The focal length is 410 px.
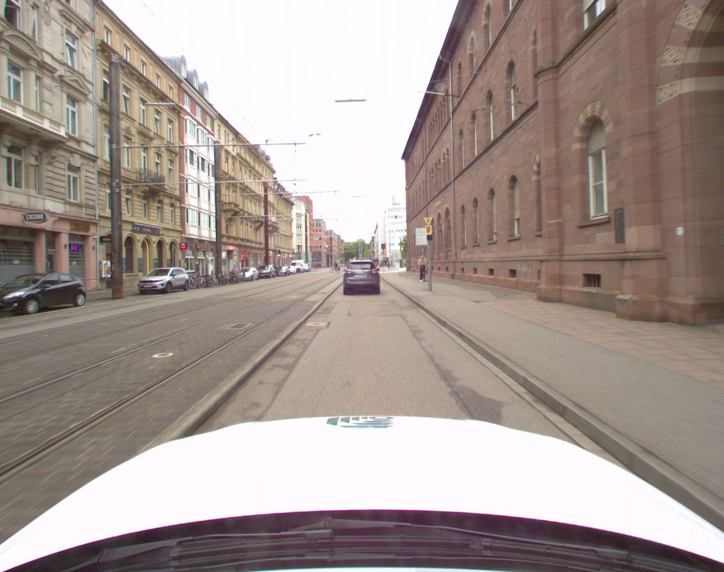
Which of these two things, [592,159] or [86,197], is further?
[86,197]

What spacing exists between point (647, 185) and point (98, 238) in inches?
1099

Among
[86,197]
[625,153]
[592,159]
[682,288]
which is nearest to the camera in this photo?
[682,288]

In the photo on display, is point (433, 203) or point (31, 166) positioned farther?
point (433, 203)

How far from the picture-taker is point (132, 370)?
5.65 metres

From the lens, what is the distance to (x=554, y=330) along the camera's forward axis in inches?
320

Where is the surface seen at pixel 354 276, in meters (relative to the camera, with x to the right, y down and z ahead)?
(-0.39, -0.47, 19.23)

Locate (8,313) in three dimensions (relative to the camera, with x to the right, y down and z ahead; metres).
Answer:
(-12.09, 0.92, 13.86)

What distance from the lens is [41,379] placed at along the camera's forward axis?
17.4 feet

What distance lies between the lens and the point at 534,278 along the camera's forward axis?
16.4 m

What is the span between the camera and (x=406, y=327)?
9.86 metres

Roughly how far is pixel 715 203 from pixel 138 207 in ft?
106

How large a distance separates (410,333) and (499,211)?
44.8 feet

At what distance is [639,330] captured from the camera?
7.79 m

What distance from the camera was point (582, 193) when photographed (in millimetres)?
11705

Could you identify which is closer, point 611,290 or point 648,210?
point 648,210

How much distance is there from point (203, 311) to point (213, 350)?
6786 mm

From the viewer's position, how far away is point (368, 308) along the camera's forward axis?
45.5 feet

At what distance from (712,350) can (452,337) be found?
4.03m

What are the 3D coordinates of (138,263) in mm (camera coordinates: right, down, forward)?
(-16361, -1628, 29623)

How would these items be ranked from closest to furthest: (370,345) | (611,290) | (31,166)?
(370,345)
(611,290)
(31,166)

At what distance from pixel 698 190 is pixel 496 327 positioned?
14.9ft

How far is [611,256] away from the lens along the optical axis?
1023 cm
